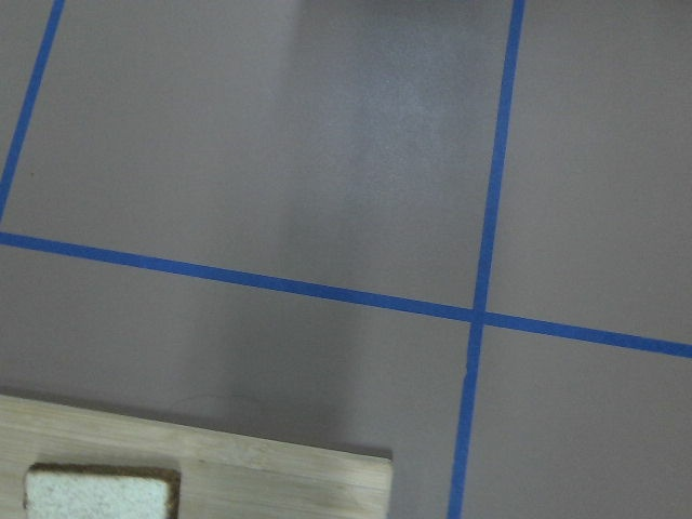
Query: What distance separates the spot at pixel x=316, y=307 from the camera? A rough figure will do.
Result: 40 centimeters
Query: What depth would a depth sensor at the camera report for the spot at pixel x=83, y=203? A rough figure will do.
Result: 42 centimeters
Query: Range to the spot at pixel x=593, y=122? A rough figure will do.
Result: 42 centimeters
